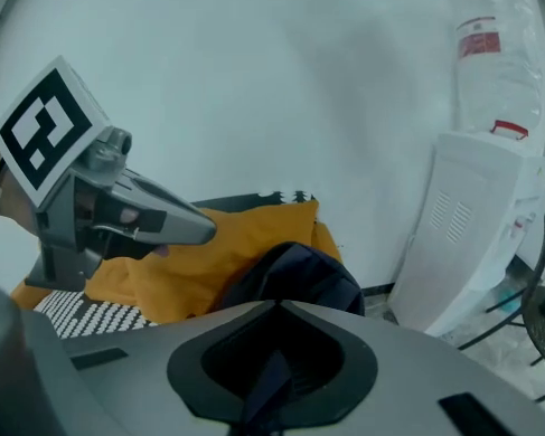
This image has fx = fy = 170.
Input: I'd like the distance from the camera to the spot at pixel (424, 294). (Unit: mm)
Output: about 456 mm
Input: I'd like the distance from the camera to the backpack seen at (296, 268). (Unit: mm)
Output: about 256 mm
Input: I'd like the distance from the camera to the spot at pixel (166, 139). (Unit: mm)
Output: about 454 mm
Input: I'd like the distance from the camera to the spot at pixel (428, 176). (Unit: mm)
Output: about 443 mm
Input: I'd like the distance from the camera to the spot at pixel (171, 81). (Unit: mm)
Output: about 368 mm
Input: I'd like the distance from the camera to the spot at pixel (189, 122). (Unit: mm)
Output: about 429 mm
